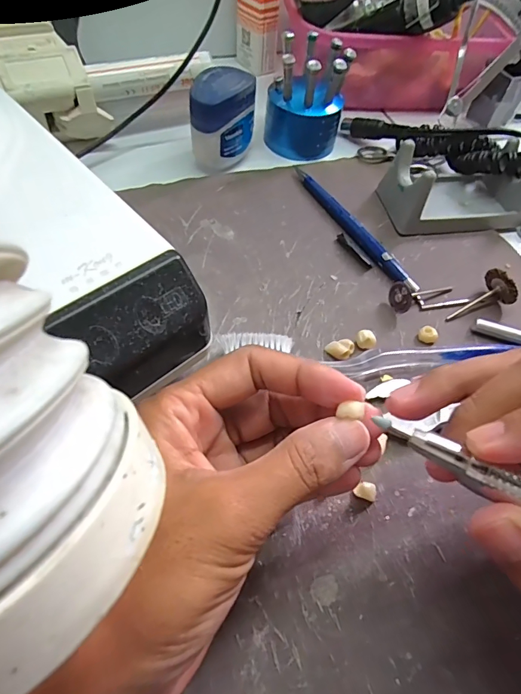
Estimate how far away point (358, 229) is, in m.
0.282
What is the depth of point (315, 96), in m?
0.293
